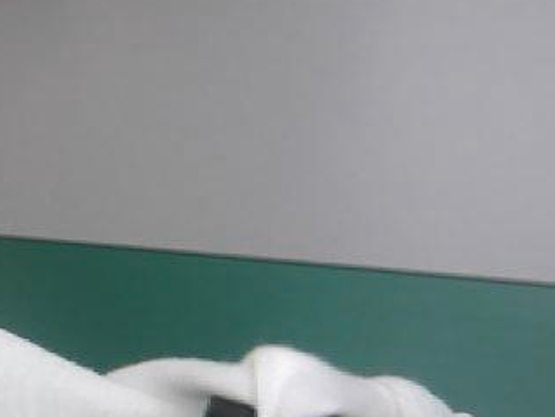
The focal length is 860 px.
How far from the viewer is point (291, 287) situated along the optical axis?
483 millimetres

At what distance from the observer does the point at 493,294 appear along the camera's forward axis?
468 millimetres

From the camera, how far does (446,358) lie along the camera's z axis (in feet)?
1.47

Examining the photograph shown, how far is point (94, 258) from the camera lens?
508 mm

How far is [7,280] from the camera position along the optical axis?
1.657 feet

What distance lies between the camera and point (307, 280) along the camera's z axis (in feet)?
1.59

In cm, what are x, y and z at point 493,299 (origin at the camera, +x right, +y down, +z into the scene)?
(11.6, 4.9, 46.6)

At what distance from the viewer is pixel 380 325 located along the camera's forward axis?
0.46 m

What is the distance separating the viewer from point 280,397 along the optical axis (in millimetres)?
111

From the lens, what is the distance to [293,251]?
0.52m
